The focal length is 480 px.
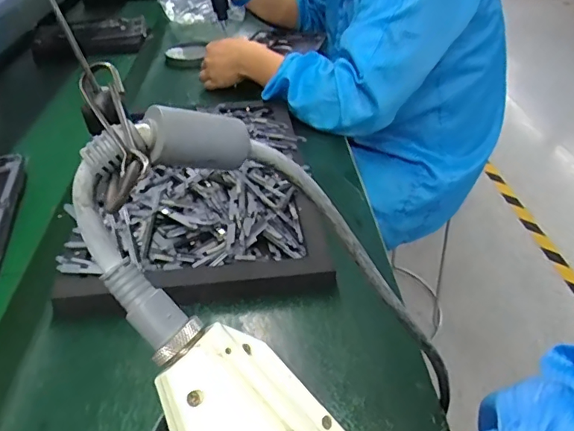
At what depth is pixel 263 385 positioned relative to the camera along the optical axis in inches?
6.68

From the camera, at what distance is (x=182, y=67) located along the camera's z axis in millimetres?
972

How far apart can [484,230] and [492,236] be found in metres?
0.032

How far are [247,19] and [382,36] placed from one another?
2.006 ft

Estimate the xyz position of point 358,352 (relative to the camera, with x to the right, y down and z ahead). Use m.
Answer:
(0.062, 0.119, 0.422)

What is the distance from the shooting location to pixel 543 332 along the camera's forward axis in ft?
4.424

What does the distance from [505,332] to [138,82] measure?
1.171 meters

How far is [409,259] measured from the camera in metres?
1.522

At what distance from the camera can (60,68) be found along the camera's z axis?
3.697ft

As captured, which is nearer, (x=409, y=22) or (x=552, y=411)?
(x=552, y=411)

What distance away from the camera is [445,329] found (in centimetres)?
129.3

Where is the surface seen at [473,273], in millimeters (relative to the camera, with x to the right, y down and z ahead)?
(581, 180, 1505)

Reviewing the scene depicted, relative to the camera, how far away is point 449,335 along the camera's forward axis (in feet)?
4.203

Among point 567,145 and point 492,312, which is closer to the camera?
point 492,312

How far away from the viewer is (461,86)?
0.798 meters

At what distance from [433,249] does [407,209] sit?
2.192 ft

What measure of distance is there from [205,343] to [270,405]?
1.22 inches

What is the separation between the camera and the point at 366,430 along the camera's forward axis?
0.367 m

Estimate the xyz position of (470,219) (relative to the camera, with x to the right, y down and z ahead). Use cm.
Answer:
(62.7, 1.4, 165.1)

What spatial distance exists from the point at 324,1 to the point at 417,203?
1.520 ft

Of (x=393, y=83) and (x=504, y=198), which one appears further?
(x=504, y=198)

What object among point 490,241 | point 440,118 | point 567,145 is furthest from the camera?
point 567,145

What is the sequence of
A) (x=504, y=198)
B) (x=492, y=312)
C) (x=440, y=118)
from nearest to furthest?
(x=440, y=118), (x=492, y=312), (x=504, y=198)
